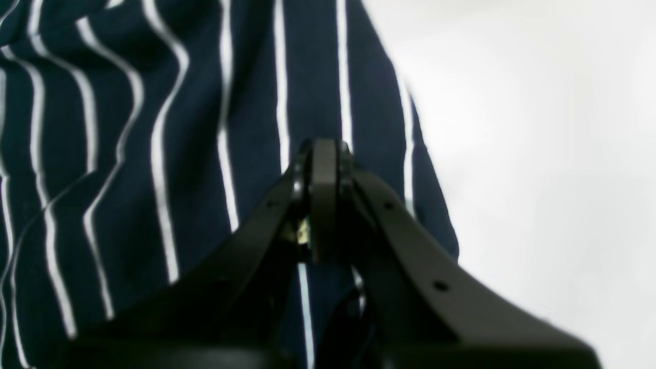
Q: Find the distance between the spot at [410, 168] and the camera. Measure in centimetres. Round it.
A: 12cm
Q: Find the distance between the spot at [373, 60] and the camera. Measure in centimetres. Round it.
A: 13cm
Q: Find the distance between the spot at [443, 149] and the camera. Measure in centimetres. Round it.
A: 13cm
